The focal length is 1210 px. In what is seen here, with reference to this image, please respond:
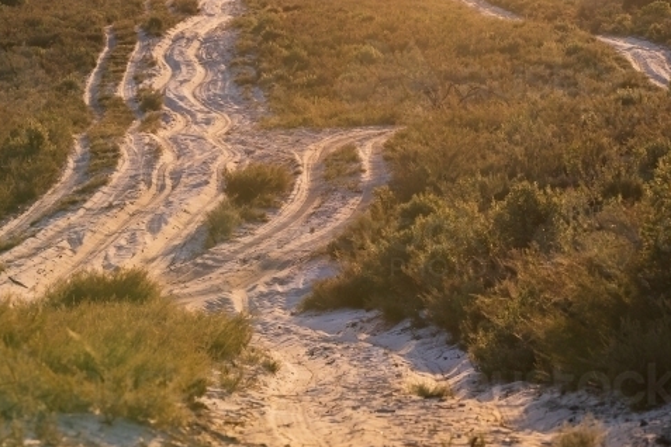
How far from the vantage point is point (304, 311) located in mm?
14730

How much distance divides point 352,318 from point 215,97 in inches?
707

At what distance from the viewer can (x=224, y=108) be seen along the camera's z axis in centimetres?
2964

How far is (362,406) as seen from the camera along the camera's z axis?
32.6ft

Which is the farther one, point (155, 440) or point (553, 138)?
point (553, 138)

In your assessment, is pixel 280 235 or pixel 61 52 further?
pixel 61 52

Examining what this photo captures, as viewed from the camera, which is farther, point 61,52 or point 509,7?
point 509,7

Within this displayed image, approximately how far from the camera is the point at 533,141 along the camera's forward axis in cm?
1698

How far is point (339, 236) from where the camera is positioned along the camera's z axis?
58.2 ft

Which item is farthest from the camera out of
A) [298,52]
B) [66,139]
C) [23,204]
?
[298,52]

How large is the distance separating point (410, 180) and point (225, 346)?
8611 mm

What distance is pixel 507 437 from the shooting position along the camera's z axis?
851cm

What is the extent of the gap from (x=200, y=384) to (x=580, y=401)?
9.19 ft

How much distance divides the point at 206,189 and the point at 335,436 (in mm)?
13017

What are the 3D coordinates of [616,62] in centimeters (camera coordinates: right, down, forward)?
(720, -413, 3098)

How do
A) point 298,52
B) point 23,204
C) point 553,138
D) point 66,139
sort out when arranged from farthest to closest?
point 298,52 → point 66,139 → point 23,204 → point 553,138

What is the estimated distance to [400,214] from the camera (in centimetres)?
1696

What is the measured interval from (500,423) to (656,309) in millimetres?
1617

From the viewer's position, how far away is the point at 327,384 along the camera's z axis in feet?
35.7

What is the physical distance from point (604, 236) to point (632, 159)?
4.01 m

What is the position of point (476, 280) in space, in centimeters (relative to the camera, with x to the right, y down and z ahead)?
(140, 56, 1217)

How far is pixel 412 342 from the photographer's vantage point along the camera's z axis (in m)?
12.0

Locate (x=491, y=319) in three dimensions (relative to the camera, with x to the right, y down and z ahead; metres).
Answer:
(1.38, 0.85, 10.82)
